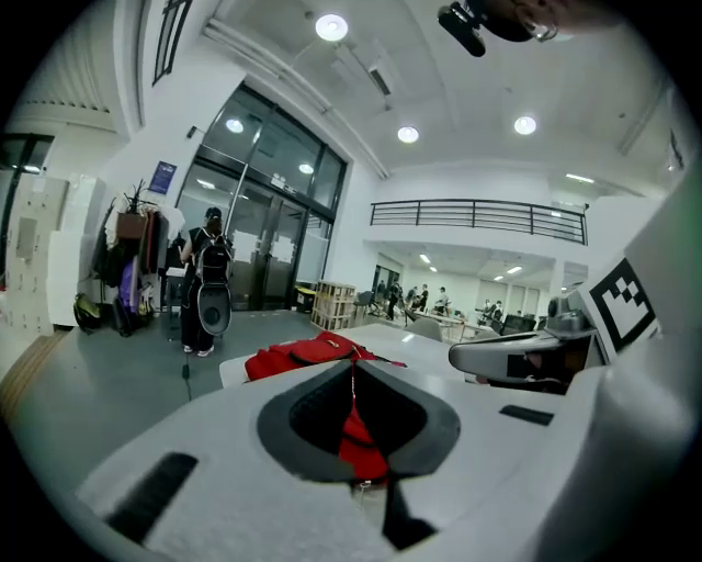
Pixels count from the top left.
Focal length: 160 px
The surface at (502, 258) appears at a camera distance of 3.54 meters.
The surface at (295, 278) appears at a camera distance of 3.76 meters.
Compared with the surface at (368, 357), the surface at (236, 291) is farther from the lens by 2.32 meters.
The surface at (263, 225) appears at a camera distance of 2.97 meters.
